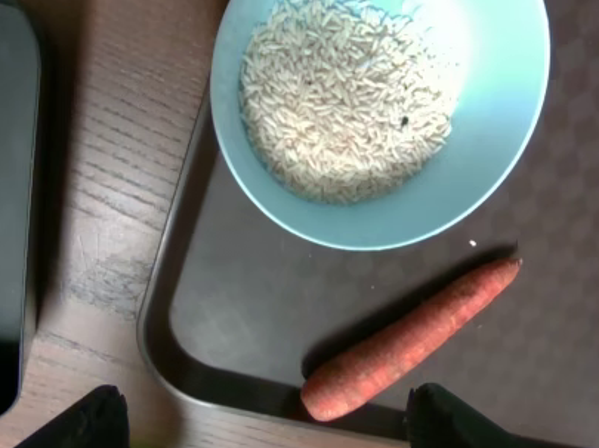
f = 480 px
The real-world width of the carrot at (354, 377) is close to 2.2cm.
At its longest, the carrot at (354, 377) measures roughly 12.6cm.
